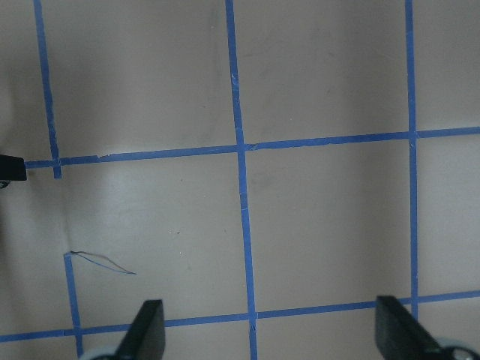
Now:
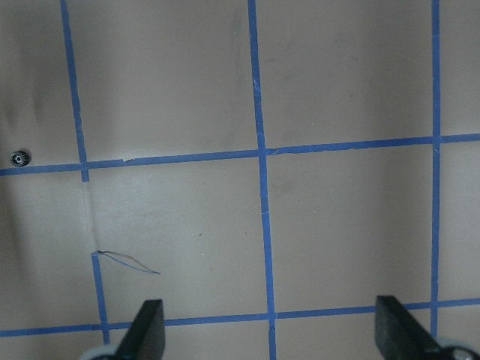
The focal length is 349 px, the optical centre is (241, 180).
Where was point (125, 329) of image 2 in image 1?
[102, 333]
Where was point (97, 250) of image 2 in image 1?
[70, 251]
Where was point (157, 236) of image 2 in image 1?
[133, 235]
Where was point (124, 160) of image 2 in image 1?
[99, 157]
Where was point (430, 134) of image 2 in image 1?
[406, 129]
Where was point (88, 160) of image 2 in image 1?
[60, 156]
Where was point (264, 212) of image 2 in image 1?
[243, 209]
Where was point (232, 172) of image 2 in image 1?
[211, 168]
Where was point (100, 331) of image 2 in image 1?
[73, 337]
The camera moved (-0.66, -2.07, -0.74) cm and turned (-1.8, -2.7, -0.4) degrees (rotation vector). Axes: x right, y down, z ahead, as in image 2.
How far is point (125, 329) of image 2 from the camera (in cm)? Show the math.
Same point in image 1: (102, 333)
Lens distortion: small
With the camera's turn undone = (102, 333) rotated by (1.8, 2.7, 0.4) degrees = (121, 317)
Parallax in y = 317 − 329 = -12 px
Pixels from centre = 317 − 180 = 137 px
Depth = (focal length × move down − pixels from centre × move ahead) / parallax = (349 × (-2.07) − 137 × (-0.74)) / (-12) = (-722.43 − (-101.38)) / (-12) = -621.05 / (-12) = 51.8 cm
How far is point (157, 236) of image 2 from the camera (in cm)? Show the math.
Same point in image 1: (133, 235)
Lens distortion: small
With the camera's turn undone = (133, 235) rotated by (1.8, 2.7, 0.4) degrees = (151, 222)
Parallax in y = 222 − 236 = -14 px
Pixels from centre = 222 − 180 = 42 px
Depth = (focal length × move down − pixels from centre × move ahead) / parallax = (349 × (-2.07) − 42 × (-0.74)) / (-14) = (-722.43 − (-31.08)) / (-14) = -691.35 / (-14) = 49.4 cm
